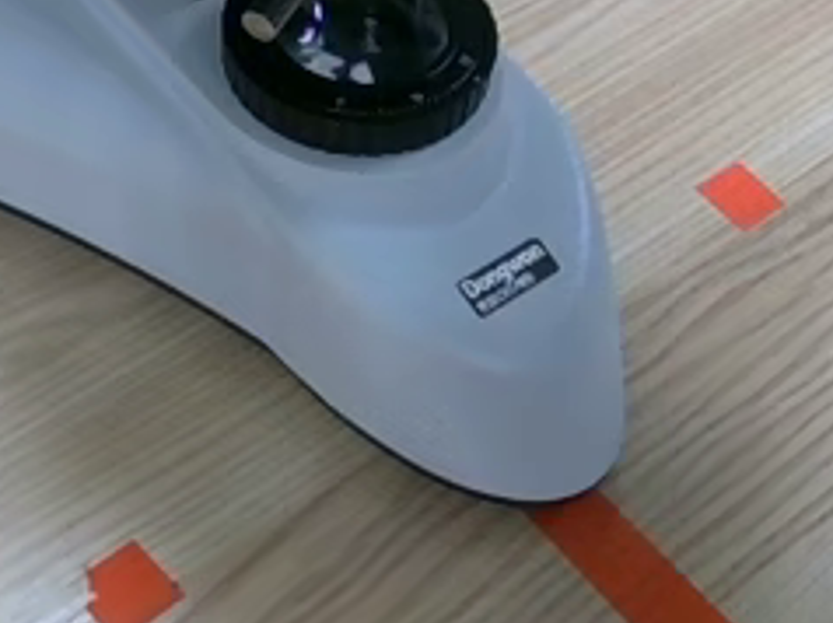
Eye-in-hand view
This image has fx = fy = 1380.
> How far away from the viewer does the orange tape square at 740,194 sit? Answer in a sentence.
The depth of the orange tape square at 740,194 is 16.0 inches.
